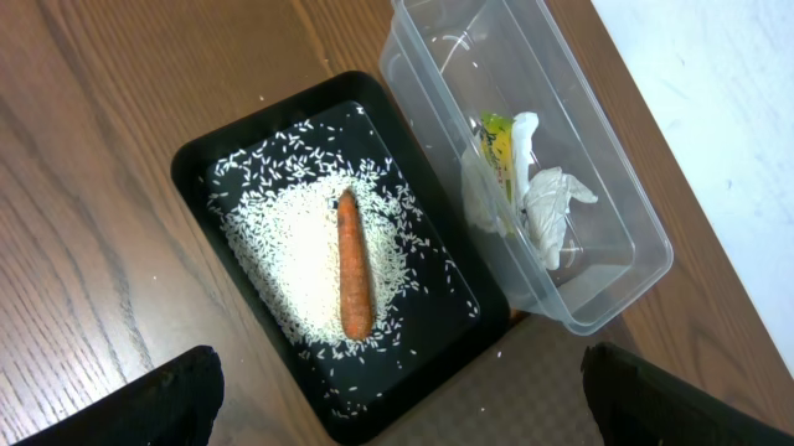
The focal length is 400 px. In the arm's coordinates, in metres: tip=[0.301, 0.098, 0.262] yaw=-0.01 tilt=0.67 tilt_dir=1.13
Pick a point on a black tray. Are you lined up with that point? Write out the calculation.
Black tray: pixel (448, 336)
Going straight down, the gripper lands at: (299, 304)
Gap right in the picture: about 0.139 m
Gap up in the picture: about -0.031 m
Picture right, in the arm's axes = (cos(yaw), sin(yaw)) = (cos(-0.01), sin(-0.01)) = (1.000, -0.010)
Picture up, in the arm's axes = (-sin(yaw), cos(yaw)) = (0.010, 1.000)
Move = gap right * picture right + gap up * picture up = 0.139 * (1.000, -0.010) + (-0.031) * (0.010, 1.000) = (0.139, -0.032) m
Target = tip + move = (0.301, 0.098) + (0.139, -0.032) = (0.440, 0.066) m
Length of the move = sqrt(0.139^2 + (-0.032)^2) = 0.143 m
Lined up (within 0.02 m)? 0.143 >= 0.02, so no
